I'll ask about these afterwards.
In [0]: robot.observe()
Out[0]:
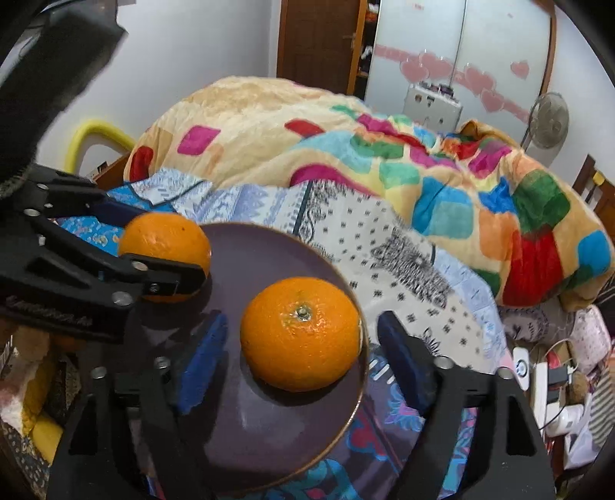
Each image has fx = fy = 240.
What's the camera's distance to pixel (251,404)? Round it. approximately 0.11 metres
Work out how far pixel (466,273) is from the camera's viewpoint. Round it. approximately 0.30 metres
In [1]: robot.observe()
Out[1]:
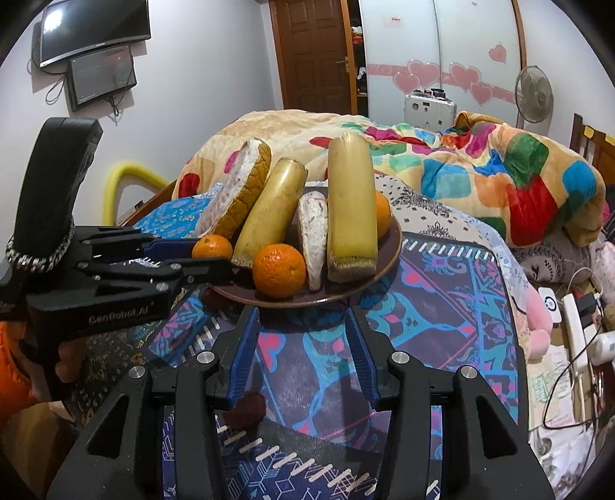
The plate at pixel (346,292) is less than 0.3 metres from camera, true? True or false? true
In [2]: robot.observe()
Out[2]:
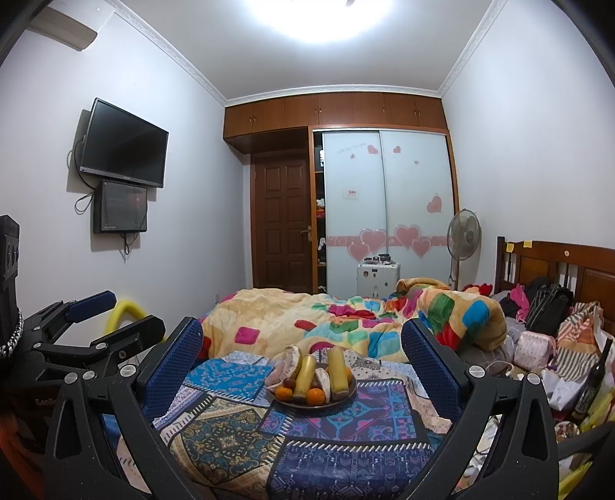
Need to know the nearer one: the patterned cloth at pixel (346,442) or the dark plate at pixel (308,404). the patterned cloth
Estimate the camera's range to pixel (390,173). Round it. approximately 2.18 metres
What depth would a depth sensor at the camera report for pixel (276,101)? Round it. approximately 2.29 metres
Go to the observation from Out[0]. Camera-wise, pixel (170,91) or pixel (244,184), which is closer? pixel (244,184)
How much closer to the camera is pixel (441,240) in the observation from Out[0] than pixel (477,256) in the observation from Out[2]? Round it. 1.37 metres
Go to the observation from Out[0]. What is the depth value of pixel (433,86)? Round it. approximately 1.07 metres
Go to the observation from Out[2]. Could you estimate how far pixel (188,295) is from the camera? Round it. approximately 1.87 metres
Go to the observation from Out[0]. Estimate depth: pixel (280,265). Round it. approximately 0.18 metres
